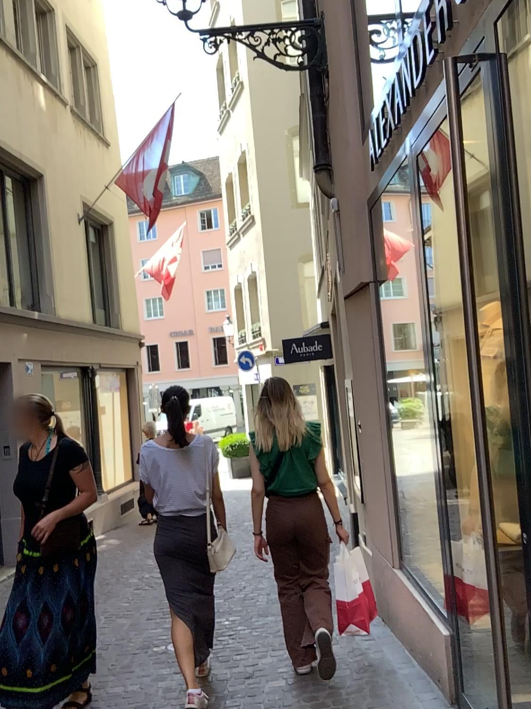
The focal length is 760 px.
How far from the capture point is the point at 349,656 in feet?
13.4

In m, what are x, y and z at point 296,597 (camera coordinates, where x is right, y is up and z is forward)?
(0.17, -1.34, 4.15)

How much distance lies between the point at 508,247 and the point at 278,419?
81.3 inches

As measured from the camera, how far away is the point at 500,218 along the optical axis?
7.26 ft

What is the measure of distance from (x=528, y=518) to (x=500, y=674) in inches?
18.9

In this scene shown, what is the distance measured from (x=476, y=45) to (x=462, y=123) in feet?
0.77

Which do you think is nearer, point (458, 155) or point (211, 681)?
point (458, 155)

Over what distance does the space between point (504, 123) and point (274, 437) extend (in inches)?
88.5

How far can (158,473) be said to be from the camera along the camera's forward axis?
13.0 ft

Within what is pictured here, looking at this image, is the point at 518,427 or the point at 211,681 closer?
the point at 518,427

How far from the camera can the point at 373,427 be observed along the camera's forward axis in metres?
4.60

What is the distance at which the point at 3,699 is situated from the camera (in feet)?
12.3

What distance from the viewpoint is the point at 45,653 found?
376cm

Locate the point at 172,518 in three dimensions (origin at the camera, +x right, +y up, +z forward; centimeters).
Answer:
(-49, -86, 393)

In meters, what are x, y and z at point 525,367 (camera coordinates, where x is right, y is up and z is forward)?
(0.76, -0.04, 2.21)

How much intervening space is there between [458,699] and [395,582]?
1.22 meters

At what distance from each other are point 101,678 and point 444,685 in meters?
2.06

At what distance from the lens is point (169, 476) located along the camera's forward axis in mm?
3943

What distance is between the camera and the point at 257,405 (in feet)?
13.6

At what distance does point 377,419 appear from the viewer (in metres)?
4.58
